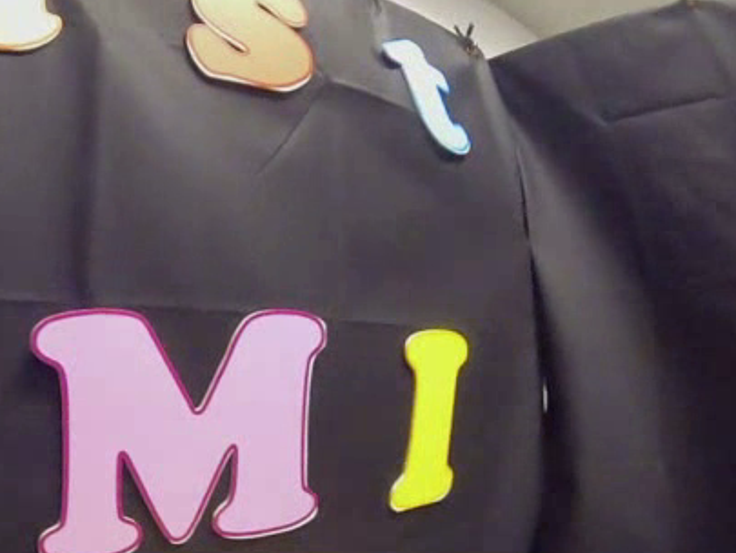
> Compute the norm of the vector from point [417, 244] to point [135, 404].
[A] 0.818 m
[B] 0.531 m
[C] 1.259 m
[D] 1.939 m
[B] 0.531 m
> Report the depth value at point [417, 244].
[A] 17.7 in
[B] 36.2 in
[B] 36.2 in
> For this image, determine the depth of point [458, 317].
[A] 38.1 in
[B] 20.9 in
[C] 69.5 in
[A] 38.1 in
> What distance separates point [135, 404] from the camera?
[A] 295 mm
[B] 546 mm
[B] 546 mm
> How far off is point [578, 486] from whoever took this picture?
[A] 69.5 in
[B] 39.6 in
[B] 39.6 in
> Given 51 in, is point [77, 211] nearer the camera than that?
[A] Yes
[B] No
[A] Yes
